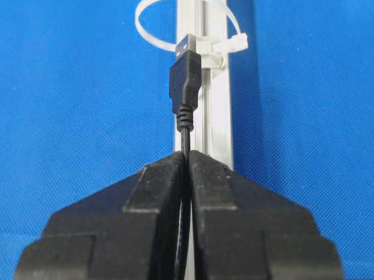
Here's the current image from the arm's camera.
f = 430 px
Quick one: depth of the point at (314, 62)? 26.8 centimetres.
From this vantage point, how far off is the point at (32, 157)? 23.5 centimetres.
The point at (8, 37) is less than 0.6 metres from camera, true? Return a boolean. True
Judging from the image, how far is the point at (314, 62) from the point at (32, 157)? 17.6 centimetres.
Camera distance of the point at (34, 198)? 22.5 centimetres.
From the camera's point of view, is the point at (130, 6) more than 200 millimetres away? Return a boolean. True
